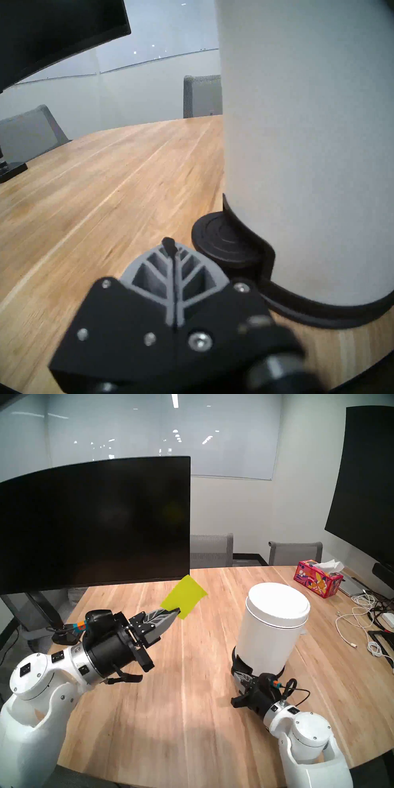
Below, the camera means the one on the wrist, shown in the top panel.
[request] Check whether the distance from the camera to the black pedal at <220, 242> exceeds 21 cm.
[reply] No.
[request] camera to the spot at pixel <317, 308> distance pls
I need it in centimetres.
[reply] About 10.8 cm.
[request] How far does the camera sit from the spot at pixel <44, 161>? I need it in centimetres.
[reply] About 52.2 cm.
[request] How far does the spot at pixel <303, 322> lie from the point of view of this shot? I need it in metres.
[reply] About 0.112 m.
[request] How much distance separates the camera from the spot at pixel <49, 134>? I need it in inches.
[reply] About 37.5 in.
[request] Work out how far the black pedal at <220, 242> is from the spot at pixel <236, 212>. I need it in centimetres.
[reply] About 2.3 cm.
